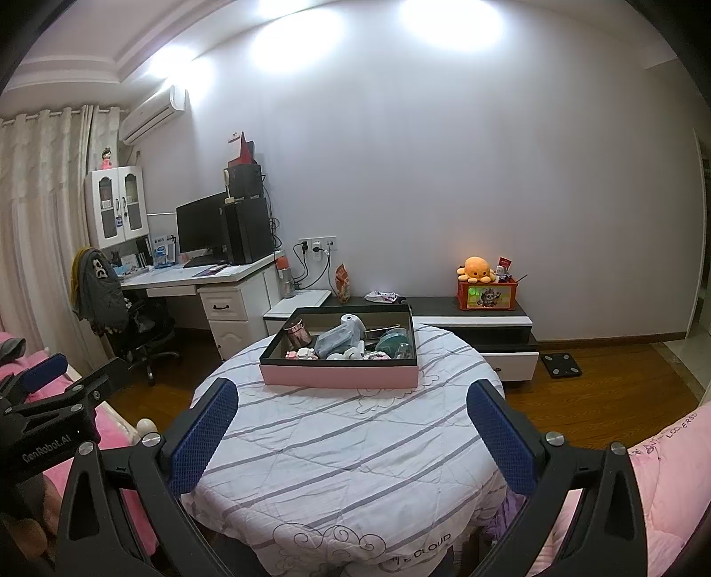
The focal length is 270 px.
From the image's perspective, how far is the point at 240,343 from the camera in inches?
57.70

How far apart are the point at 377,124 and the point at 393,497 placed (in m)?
1.674

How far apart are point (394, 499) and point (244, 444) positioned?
23.1 cm

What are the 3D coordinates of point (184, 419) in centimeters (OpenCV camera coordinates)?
(-5.7, 4.0, 7.6)

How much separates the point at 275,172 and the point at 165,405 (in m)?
1.684

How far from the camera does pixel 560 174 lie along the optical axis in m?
1.162

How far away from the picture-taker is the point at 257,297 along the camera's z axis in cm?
148.2

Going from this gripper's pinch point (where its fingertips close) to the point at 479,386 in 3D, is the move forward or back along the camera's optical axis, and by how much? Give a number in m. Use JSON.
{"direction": "back", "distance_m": 0.032}

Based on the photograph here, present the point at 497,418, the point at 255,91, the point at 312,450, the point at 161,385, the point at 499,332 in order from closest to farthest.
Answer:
the point at 497,418
the point at 312,450
the point at 499,332
the point at 255,91
the point at 161,385

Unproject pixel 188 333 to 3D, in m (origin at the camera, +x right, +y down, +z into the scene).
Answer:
(-1.555, 0.278, 2.303)

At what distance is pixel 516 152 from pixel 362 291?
132.2cm

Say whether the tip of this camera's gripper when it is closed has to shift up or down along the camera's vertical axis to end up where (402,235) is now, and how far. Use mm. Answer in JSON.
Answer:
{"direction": "up", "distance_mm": 446}

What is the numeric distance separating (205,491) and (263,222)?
1.557 m

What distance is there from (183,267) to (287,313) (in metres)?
0.959

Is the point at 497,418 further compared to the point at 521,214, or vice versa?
the point at 521,214

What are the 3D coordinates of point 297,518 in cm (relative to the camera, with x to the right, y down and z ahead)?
(-6.0, 24.5, 23.9)

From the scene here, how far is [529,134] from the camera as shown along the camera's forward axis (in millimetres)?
1130

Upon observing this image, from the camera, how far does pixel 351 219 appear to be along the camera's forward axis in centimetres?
160.2

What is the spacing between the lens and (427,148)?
1.338 meters

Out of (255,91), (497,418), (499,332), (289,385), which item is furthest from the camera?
(255,91)

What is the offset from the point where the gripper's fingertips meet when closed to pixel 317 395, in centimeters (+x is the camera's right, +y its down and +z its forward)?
(-5.7, 12.2, 32.6)

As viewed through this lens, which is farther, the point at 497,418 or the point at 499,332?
the point at 499,332

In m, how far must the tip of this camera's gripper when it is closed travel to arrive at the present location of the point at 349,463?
0.251

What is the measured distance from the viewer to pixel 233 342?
1475mm

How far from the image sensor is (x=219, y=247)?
5.780ft

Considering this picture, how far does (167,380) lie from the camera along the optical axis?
165.5 cm

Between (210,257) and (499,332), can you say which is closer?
(499,332)
